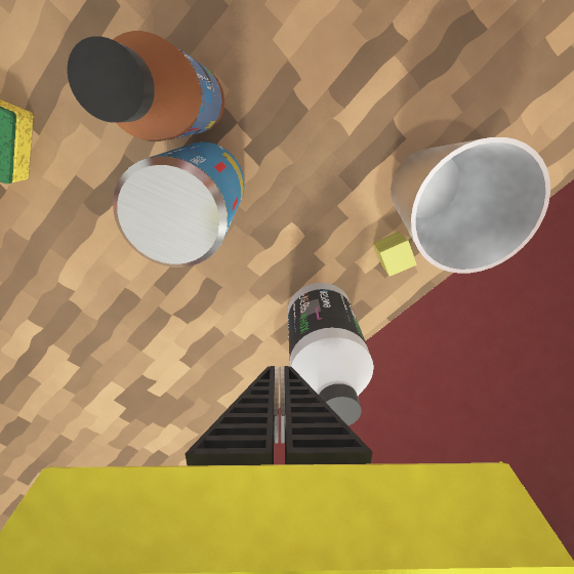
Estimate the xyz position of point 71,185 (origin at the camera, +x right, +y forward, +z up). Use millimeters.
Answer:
(-193, 306, 91)

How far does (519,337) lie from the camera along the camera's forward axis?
5.023 ft

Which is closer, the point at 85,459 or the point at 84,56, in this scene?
the point at 84,56

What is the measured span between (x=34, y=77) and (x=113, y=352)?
26.6cm

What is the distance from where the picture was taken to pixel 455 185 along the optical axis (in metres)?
0.309

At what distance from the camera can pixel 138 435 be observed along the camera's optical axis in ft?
1.469

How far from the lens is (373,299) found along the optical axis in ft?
1.196

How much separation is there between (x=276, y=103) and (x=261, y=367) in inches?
10.80

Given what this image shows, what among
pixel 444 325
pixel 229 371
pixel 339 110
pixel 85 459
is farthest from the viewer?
pixel 444 325

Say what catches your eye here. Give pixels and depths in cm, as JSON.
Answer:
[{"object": "can", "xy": [178, 203], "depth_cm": 19.4}, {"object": "bottle", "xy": [329, 347], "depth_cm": 26.3}, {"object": "block", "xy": [395, 253], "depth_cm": 31.3}, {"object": "cup", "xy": [472, 201], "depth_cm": 29.3}]

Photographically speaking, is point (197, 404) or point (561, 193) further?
point (561, 193)

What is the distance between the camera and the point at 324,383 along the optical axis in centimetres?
25.3

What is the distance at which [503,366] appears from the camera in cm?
160.3

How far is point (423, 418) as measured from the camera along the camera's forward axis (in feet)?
5.725

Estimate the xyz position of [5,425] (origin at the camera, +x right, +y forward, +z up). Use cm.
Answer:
(-35.8, 43.5, -17.7)

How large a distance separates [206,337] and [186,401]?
10.1 centimetres

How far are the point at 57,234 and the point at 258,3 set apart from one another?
0.263m

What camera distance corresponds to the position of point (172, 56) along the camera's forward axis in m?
0.168
